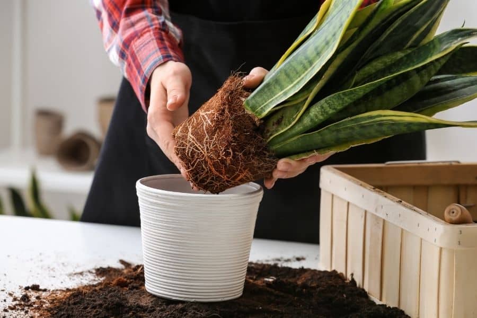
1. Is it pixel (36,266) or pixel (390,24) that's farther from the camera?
Pixel (36,266) is further away.
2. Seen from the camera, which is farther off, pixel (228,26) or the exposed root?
Pixel (228,26) is the more distant one.
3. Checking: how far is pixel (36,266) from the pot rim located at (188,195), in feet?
About 1.1 feet, straight-line.
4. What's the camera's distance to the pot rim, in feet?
I'd estimate 3.8 feet.
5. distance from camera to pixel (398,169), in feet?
Looks like 4.7 feet.
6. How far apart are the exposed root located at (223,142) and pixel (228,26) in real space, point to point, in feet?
Roughly 1.5 feet.
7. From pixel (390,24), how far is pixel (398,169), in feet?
Somewhere around 1.1 feet.
